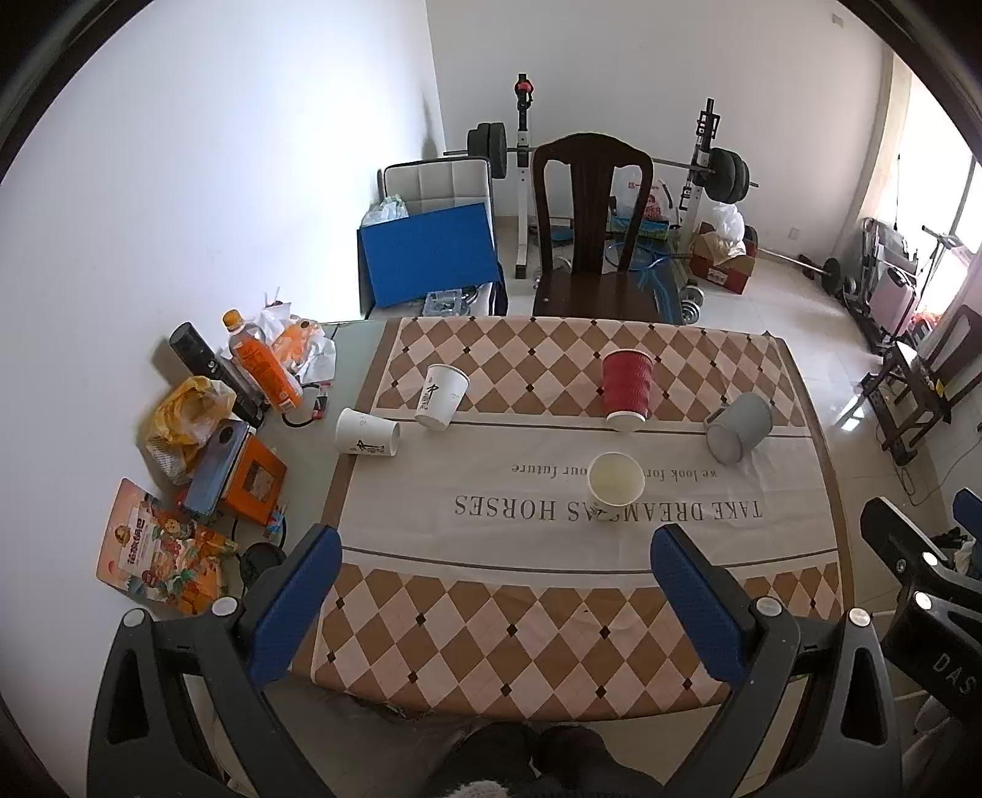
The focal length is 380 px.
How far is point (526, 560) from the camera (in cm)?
47.6
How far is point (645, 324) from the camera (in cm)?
70.2
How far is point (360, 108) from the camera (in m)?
0.880
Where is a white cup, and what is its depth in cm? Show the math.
Position in the image: (445, 386)
Edges: (432, 429), (451, 366)
Span in pixels = √((451 - 432)² + (429 - 366)²) = 66 px
Actual span ≈ 10.2 cm
Depth = focal length · actual span / span in pixels = 380 · 10.2 / 66 = 58.7 cm
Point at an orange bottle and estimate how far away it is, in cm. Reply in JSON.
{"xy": [247, 342], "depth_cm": 49.4}
